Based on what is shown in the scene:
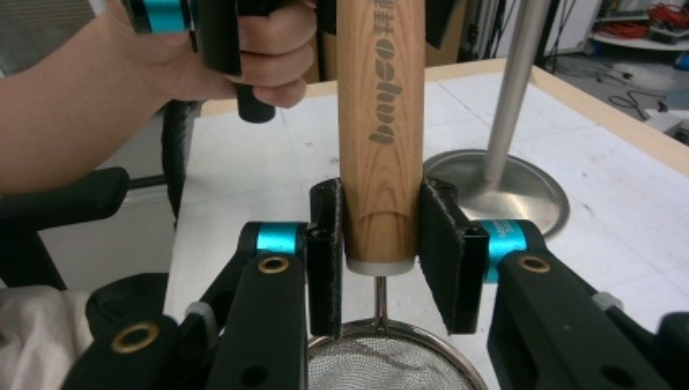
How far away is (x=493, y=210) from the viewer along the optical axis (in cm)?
31.9

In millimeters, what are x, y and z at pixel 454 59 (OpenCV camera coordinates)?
(653, -804, 2068)

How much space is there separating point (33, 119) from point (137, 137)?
6.274ft

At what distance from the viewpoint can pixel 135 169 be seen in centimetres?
167.6

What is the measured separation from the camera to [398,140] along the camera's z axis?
0.291ft

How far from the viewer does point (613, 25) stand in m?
2.409

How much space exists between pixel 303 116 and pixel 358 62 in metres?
0.423

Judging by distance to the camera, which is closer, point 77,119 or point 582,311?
point 582,311

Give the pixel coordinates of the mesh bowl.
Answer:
(390, 361)

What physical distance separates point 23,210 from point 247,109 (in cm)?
38.0

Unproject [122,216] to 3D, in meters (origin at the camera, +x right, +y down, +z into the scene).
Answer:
(-0.894, 0.086, 1.421)

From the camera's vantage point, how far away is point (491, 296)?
0.847 ft

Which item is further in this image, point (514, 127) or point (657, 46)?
point (657, 46)

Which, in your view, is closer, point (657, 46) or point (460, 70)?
point (460, 70)

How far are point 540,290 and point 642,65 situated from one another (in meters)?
3.107

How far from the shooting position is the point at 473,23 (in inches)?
80.58

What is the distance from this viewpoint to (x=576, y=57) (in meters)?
2.491

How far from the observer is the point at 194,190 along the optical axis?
37.7 centimetres

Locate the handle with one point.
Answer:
(379, 122)
